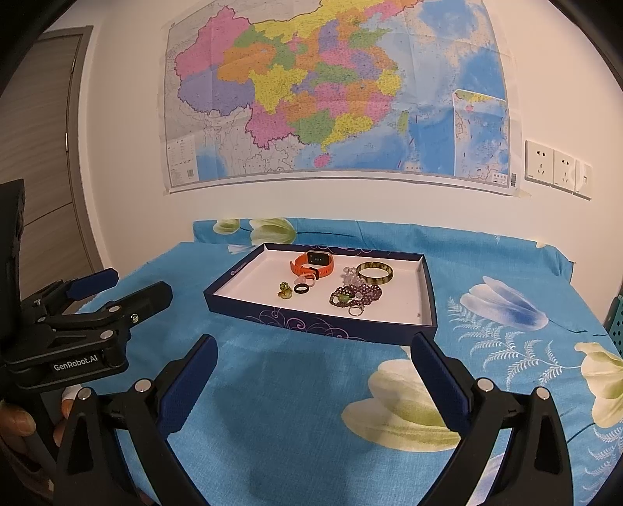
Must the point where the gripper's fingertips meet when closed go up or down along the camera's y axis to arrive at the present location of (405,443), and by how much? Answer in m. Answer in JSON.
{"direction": "down", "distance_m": 0.100}

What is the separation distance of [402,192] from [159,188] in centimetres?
72.6

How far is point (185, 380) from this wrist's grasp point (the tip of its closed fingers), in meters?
0.075

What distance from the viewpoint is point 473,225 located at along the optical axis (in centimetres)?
41.9

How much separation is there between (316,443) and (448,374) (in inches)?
5.36

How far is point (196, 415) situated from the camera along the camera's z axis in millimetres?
171

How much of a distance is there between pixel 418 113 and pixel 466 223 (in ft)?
0.807

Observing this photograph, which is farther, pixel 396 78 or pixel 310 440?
pixel 396 78

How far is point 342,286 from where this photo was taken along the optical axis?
35.8 centimetres

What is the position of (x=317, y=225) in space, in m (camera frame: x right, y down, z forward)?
(0.012, -0.096, 0.518)

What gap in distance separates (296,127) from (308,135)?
0.034 metres

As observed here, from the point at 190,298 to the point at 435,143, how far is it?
528 millimetres

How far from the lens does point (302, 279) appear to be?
368 mm

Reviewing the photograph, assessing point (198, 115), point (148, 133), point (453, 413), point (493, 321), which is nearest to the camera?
point (453, 413)

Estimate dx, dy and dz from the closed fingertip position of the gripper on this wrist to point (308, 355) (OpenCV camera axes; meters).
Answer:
(-0.005, 0.055, 0.112)

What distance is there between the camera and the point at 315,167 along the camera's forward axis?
0.479 meters

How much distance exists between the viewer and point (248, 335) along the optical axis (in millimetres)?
272

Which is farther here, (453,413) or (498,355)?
(498,355)

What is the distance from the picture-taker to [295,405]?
187mm

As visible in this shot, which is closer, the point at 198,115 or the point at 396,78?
the point at 396,78

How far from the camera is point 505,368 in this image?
0.178m

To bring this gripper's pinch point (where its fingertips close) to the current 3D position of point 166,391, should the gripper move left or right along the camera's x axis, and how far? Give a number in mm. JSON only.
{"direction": "left", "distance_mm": 50}

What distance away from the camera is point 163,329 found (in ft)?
0.911

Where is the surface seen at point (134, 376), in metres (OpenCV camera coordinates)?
(-0.207, 0.124, 0.200)

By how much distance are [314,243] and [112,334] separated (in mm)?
471

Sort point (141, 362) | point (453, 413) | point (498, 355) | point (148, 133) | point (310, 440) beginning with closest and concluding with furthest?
1. point (453, 413)
2. point (310, 440)
3. point (498, 355)
4. point (141, 362)
5. point (148, 133)

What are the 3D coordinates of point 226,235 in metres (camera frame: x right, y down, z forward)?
(-0.225, -0.088, 0.593)
